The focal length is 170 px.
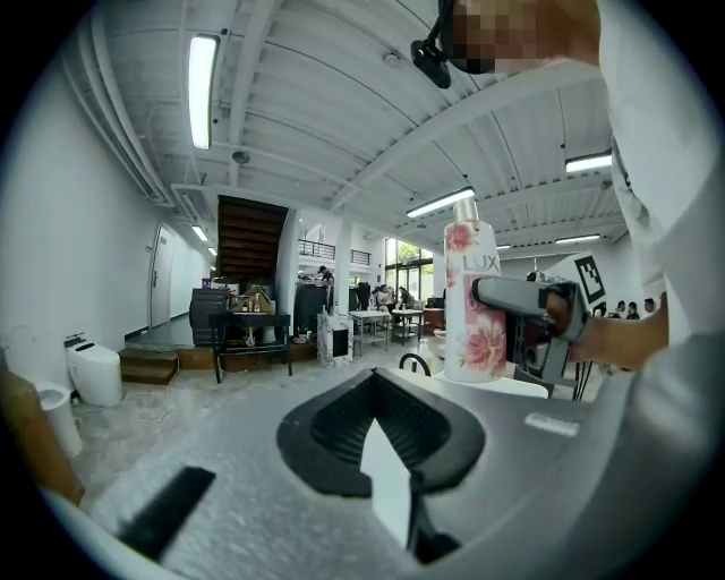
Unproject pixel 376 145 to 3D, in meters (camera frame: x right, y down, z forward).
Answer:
(0.148, -1.701, 1.698)

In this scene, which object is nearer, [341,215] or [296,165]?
[296,165]

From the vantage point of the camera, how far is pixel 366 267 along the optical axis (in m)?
5.590

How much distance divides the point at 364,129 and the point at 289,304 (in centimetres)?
273.8

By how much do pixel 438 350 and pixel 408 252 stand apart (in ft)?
10.832

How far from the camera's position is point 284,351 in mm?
2246

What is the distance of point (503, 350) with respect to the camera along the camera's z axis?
0.452 ft

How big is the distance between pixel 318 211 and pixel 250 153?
4.925 feet

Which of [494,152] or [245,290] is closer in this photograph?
[494,152]

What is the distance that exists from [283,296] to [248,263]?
1578 millimetres

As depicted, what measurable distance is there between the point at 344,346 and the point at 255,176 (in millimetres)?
3073

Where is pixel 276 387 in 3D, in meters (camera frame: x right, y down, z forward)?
(-1.054, 1.220, 1.757)

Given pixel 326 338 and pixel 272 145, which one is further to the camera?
pixel 326 338

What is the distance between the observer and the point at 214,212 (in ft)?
8.445

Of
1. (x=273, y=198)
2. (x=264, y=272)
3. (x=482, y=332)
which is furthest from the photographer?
(x=264, y=272)

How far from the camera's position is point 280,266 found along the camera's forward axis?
3474mm

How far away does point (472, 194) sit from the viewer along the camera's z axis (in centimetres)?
196.4

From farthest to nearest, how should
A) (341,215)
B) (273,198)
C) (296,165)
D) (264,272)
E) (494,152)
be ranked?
(264,272) > (341,215) > (273,198) > (296,165) > (494,152)

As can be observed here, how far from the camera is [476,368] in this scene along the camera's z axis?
0.141 meters

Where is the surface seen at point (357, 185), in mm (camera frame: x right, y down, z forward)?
(-99, -1484, 2262)

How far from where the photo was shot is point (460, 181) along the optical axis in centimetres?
217.8

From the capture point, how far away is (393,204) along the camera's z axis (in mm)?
3112

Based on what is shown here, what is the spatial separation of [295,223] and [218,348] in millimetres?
2366
